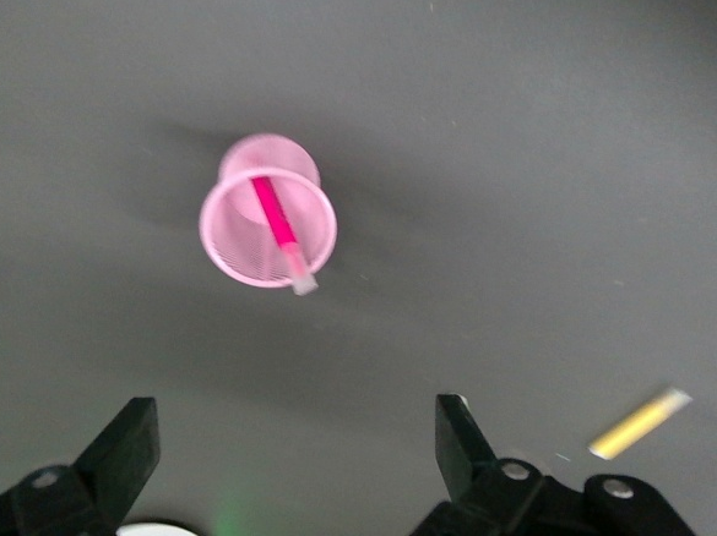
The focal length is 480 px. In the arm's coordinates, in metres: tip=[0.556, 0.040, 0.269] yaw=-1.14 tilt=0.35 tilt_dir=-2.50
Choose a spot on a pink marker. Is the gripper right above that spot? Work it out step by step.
Pink marker: pixel (304, 284)
Going straight down, the gripper lands at: (291, 195)
Gap right in the image ≈ 0.007 m
Gap up in the image ≈ -0.038 m
Image right, in the arm's axes = (cos(yaw), sin(yaw)) = (cos(-1.14), sin(-1.14)) = (0.418, -0.909)
Image up, in the arm's axes = (-sin(yaw), cos(yaw)) = (0.909, 0.418)
Move = gap right * image right + gap up * image up = 0.007 * (0.418, -0.909) + (-0.038) * (0.909, 0.418) = (-0.032, -0.022) m
New position = tip + move = (0.556, 0.040) + (-0.032, -0.022) = (0.524, 0.018) m
Distance to move = sqrt((-0.032)^2 + (-0.022)^2) = 0.039 m
Lined up (within 0.02 m)? 0.039 >= 0.02, so no
